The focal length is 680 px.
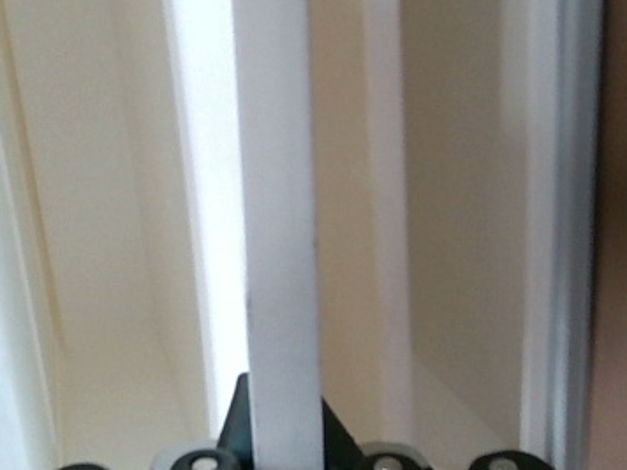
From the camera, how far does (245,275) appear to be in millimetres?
111

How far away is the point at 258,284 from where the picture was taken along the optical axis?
112 millimetres

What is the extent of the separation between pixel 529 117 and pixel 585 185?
35 millimetres

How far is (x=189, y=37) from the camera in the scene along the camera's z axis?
182mm

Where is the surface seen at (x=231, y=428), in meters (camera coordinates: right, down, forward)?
(-0.016, 0.038, 0.138)

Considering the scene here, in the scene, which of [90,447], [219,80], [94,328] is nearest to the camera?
[219,80]

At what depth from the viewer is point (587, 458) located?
0.977 feet

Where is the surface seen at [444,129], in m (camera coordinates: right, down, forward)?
(0.060, -0.048, 0.306)

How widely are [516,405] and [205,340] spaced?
0.457ft

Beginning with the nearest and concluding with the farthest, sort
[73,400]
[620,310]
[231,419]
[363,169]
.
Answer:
[231,419], [363,169], [620,310], [73,400]

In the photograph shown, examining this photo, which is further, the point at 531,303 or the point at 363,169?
the point at 531,303

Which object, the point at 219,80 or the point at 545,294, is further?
the point at 545,294

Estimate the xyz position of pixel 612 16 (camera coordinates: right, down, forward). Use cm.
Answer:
(10.8, -7.9, 23.9)

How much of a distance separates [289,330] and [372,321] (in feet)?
0.473

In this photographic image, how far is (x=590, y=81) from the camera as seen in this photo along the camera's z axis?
246 mm

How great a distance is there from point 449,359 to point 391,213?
133 mm

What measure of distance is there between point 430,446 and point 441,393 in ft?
0.115

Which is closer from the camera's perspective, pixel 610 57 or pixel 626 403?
pixel 610 57

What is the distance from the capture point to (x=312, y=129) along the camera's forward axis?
108 mm

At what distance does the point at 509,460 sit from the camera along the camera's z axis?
11.4cm

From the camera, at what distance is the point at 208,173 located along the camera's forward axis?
186 millimetres

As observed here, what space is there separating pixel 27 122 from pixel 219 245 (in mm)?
253

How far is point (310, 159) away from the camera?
0.109 metres
